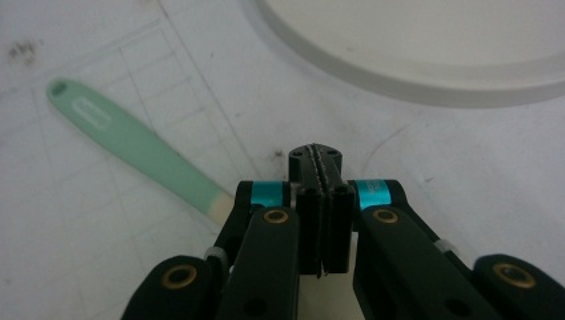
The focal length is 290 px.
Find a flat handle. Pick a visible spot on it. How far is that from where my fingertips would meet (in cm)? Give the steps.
Where the fingertips would meet: pixel (305, 176), depth ≈ 11.2 cm
Flat handle: pixel (125, 143), depth ≈ 12.8 cm
Forward = object depth - fingertip depth = 12.8 - 11.2 = 1.6 cm
Right of the fingertips ≈ -7.9 cm
Down from the fingertips ≈ -1.4 cm
Distance = √(forward² + right² + down²) = √(1.6² + (-7.9)² + (-1.4)²) = 8.2 cm
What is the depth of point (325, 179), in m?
0.080
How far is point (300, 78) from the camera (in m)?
0.133
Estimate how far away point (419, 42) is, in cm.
12.1
